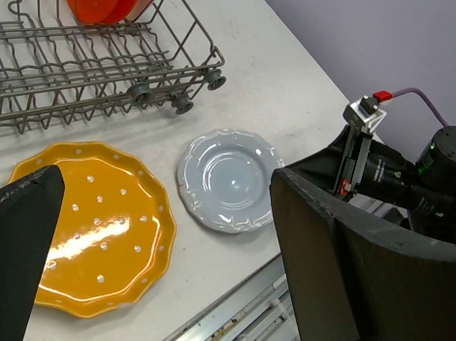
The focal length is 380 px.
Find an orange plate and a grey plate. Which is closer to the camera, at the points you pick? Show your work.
Orange plate: at (114, 232), depth ≈ 42.8 cm
Grey plate: at (225, 169), depth ≈ 54.6 cm
Comparison: 42.8 < 54.6
Closer: orange plate
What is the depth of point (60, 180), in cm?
15.2
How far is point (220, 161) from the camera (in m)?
0.55
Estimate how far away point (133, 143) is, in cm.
51.5
